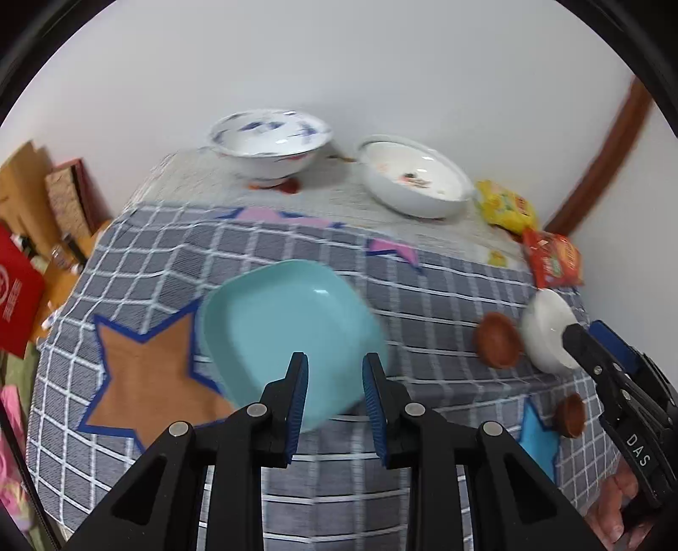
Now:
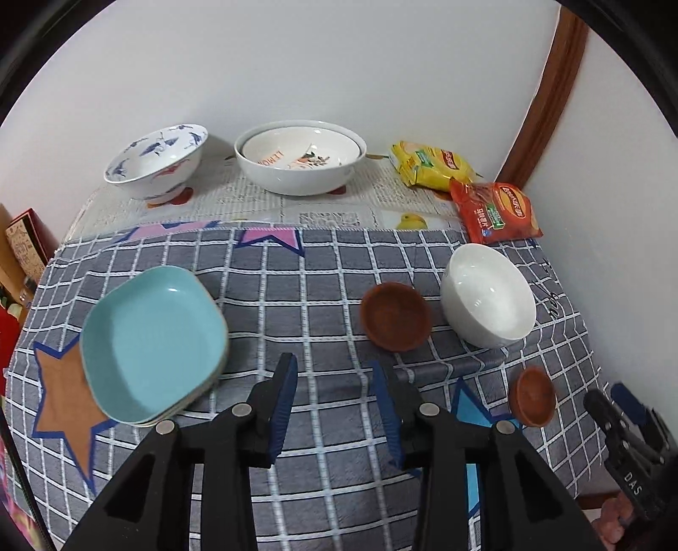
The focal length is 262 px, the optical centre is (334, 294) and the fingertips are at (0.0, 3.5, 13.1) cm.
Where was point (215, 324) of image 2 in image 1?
[371, 331]
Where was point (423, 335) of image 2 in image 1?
[514, 358]
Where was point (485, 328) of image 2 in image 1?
[556, 358]
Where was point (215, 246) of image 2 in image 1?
[344, 249]
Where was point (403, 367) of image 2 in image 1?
[499, 381]
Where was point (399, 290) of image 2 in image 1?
[503, 321]
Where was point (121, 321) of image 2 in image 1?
[245, 314]
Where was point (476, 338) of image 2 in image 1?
[545, 364]
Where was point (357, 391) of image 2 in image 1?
[470, 398]
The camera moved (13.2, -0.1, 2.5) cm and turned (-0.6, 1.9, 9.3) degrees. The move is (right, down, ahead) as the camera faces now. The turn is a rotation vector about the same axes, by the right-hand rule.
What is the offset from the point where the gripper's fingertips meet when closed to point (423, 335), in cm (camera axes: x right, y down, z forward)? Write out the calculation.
Match in image 1: (514, 358)
Lens distortion: too large to triangulate
Estimated depth ≈ 23.0 cm
Right of the camera ≈ 8.2 cm
Down from the camera ≈ 3.8 cm
Offset = (right, down, depth) − fingertips = (8.2, 3.8, 23.0) − (0.0, 3.5, 13.1) = (8.2, 0.3, 9.9) cm
Between the fingers? no
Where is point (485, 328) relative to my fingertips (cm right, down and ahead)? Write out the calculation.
Match in image 1: (556, 358)
Lens distortion: too large to triangulate
Estimated depth ≈ 20.5 cm
Right of the camera ≈ 13.5 cm
Down from the camera ≈ 3.0 cm
Offset = (right, down, depth) − fingertips = (13.5, 3.0, 20.5) − (0.0, 3.5, 13.1) = (13.5, -0.5, 7.4) cm
Between the fingers? no
